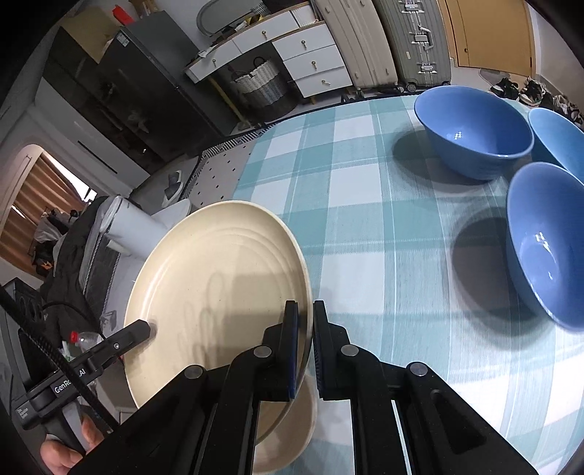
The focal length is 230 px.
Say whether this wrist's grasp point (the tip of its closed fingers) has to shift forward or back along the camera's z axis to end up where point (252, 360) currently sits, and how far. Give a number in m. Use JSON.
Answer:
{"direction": "back", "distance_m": 0.058}

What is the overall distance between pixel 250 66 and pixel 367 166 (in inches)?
70.60

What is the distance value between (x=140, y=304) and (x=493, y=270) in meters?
0.38

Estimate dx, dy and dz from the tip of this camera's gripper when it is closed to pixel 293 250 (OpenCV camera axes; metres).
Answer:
(-0.007, -0.038, 0.014)

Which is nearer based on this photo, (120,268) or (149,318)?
(149,318)

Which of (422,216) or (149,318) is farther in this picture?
(422,216)

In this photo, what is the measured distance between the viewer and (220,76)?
1.25 m

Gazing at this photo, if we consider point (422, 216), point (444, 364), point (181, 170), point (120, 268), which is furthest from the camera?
point (181, 170)

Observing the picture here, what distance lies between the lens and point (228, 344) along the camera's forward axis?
0.15 metres

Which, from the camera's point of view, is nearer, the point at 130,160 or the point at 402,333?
the point at 402,333

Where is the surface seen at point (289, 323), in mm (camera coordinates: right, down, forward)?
(-6, 31, 96)

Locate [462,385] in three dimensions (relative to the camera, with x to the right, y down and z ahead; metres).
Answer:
(0.160, 0.132, 0.151)

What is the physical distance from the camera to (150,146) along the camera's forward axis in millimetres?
1732

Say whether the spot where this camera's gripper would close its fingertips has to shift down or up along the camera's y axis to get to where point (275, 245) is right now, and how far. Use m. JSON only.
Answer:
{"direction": "up", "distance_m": 0.042}

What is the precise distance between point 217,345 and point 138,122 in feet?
7.67

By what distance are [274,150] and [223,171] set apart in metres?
1.13

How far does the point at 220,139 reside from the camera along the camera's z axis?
5.299ft

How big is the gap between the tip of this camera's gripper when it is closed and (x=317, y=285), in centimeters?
14.0

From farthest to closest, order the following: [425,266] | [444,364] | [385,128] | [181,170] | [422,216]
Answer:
1. [181,170]
2. [385,128]
3. [422,216]
4. [425,266]
5. [444,364]

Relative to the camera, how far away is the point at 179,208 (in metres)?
0.70

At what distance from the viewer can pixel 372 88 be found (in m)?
1.09

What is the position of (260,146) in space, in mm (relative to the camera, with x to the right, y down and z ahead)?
(-96, -244, 467)

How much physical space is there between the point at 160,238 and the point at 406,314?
2.385ft

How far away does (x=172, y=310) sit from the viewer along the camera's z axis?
181 millimetres

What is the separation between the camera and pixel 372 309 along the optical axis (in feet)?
0.75

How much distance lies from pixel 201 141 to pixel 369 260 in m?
1.96

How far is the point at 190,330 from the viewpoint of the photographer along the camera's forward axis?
16.6 cm
